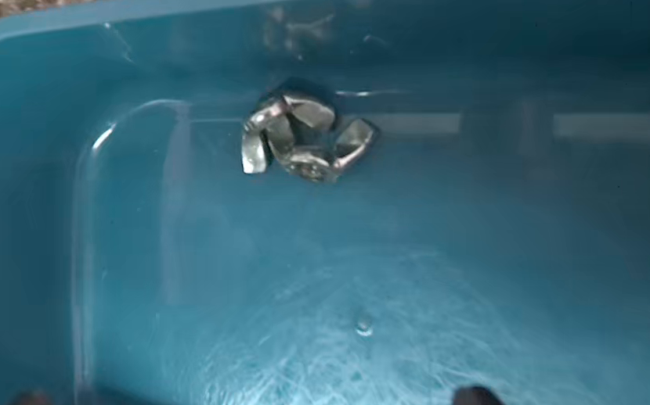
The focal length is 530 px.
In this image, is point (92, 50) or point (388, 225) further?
point (388, 225)

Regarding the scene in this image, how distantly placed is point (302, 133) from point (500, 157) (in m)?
0.055

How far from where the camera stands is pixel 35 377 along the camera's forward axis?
180mm

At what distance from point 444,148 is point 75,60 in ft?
0.363

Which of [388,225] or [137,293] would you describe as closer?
[388,225]

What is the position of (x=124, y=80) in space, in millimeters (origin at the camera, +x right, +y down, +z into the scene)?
(-69, -39, 169)

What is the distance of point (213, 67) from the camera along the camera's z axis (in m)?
0.160

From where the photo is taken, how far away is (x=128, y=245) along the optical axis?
0.628ft

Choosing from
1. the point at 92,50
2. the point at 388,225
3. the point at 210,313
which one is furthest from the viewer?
the point at 210,313

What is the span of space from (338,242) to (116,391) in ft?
0.339

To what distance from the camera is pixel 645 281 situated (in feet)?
0.483

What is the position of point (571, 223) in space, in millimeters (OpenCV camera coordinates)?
(62, 4, 150)

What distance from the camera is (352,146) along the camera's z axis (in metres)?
0.160

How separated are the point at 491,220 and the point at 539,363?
36 mm

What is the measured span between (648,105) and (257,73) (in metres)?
0.103

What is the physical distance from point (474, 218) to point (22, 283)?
0.147m

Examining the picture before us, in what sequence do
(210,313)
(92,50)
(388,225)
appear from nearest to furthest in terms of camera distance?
1. (92,50)
2. (388,225)
3. (210,313)

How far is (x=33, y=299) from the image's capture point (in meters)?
0.176

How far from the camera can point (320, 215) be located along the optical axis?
17.0cm

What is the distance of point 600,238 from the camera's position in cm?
14.9

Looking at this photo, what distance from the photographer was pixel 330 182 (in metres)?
0.166

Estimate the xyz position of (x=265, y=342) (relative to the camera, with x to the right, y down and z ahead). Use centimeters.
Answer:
(-2.1, 4.2, 17.9)

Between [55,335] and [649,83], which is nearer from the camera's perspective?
[649,83]
